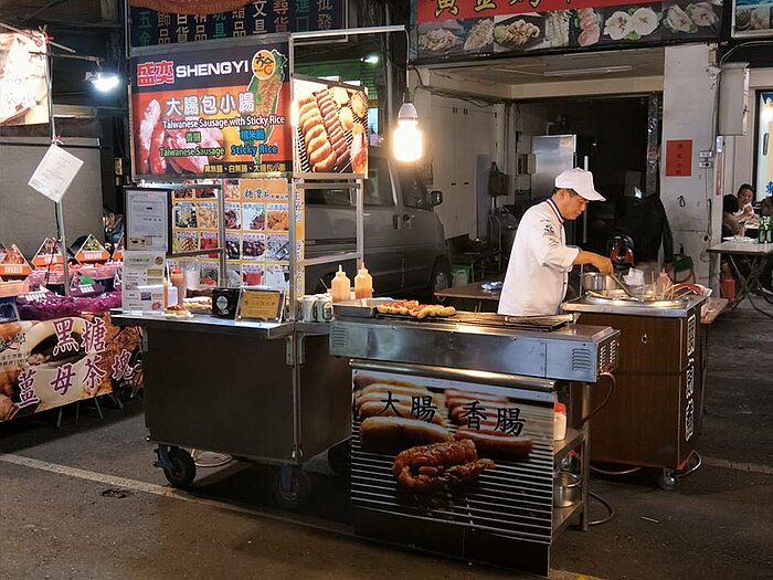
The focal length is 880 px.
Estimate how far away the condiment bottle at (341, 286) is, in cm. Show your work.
Edge pixels: (339, 265), (343, 301)
Physical size ≈ 20.1 cm
Size in the image = √((343 - 339)² + (301 - 265)²) = 36 px
Distance = focal length × physical size / size in the image = 880 × 20.1 / 36 = 491.3 cm
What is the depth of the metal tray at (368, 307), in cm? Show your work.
Edge pixels: (332, 305), (396, 300)
Physical size ≈ 33.0 cm
Size in the image = √((396 - 332)² + (305 - 300)²) = 64 px
Distance = focal length × physical size / size in the image = 880 × 33.0 / 64 = 453.8 cm
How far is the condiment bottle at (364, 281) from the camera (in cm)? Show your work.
Edge pixels: (363, 263), (365, 298)
Physical size ≈ 20.4 cm
Size in the image = √((365 - 363)² + (298 - 263)²) = 35 px
Distance = focal length × physical size / size in the image = 880 × 20.4 / 35 = 512.9 cm
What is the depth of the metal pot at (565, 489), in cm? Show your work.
Edge pixels: (565, 471), (565, 508)
Physical size ≈ 19.1 cm
Size in the image = 508 - 471 = 37 px
Distance = focal length × physical size / size in the image = 880 × 19.1 / 37 = 454.3 cm
